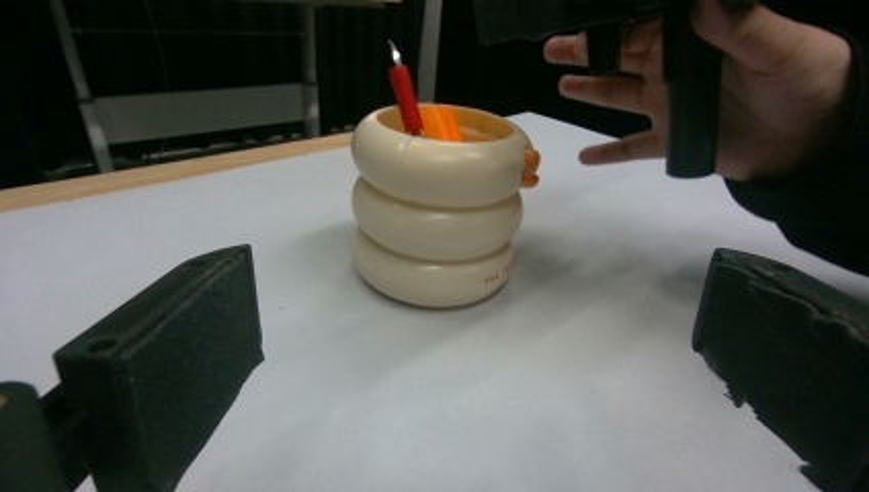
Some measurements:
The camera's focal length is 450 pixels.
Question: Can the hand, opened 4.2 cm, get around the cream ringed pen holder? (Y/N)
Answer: N

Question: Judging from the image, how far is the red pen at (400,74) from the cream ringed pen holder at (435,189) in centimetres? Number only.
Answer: 8.8

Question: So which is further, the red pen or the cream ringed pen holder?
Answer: red pen

